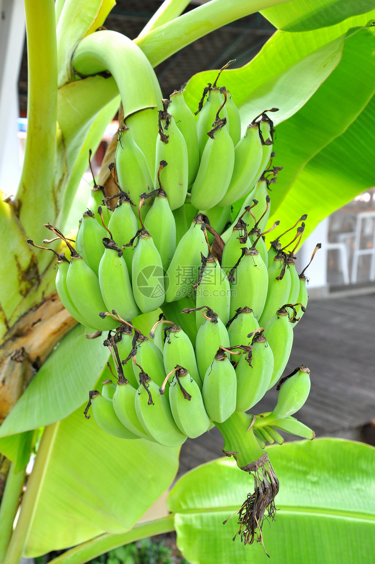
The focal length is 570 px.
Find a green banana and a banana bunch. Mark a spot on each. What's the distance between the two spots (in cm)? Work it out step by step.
Green banana: at (172, 158), depth: about 68.3 cm
Banana bunch: at (183, 275), depth: about 70.5 cm
Difference in the image plane: about 14.2 cm
Depth difference = 70.5 - 68.3 = 2.2 cm
Total distance = sqrt(difference in the image plane^2 + depth difference^2) = sqrt(14.2^2 + 2.2^2) = 14.4 cm
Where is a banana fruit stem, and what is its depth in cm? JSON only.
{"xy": [256, 468], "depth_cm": 68.2}
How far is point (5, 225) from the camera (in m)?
0.96
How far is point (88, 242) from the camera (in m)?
0.73
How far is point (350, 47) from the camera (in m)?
0.93
